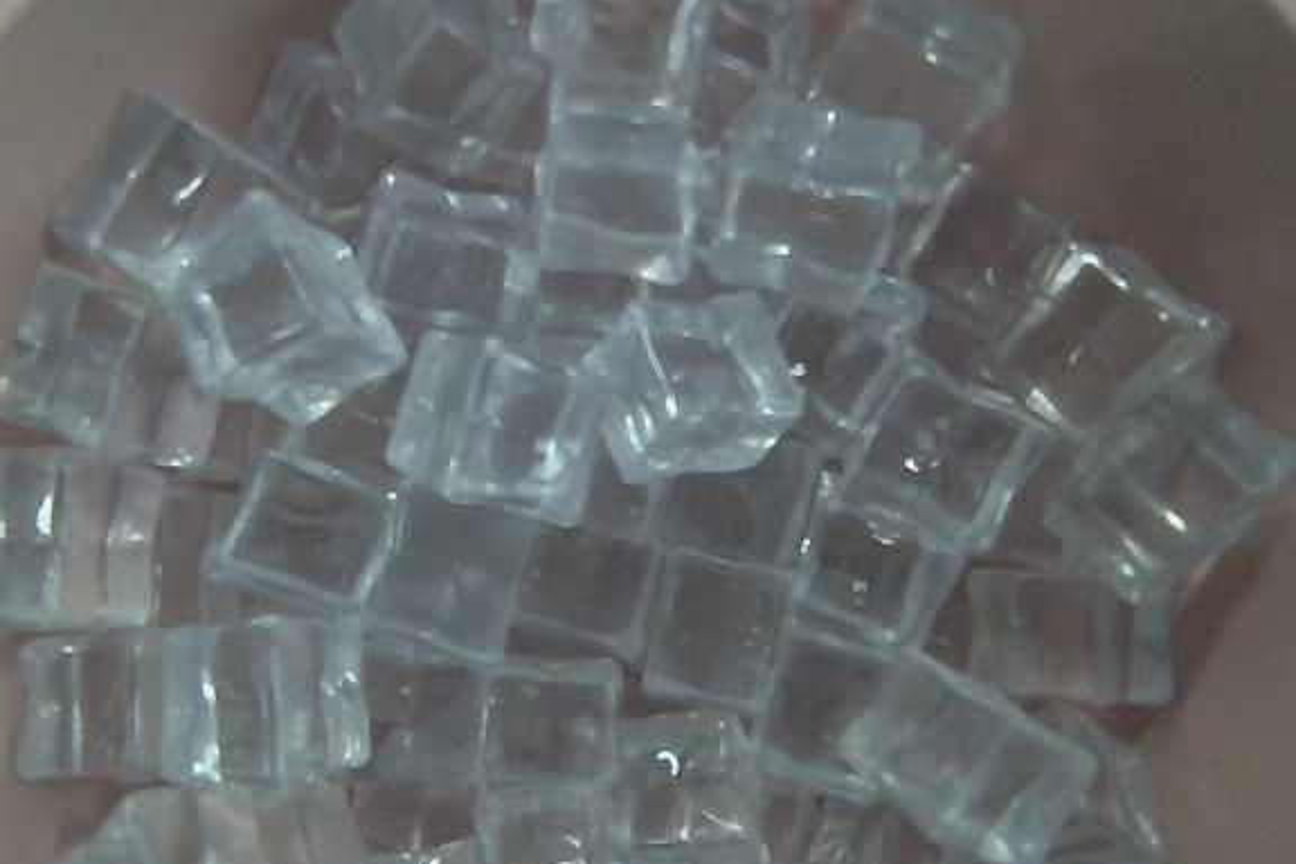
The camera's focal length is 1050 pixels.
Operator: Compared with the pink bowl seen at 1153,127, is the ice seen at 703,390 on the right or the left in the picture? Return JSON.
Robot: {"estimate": "left"}
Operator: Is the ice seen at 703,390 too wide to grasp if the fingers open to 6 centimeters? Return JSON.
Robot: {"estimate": false}
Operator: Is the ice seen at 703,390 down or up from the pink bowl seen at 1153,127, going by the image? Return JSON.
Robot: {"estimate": "down"}
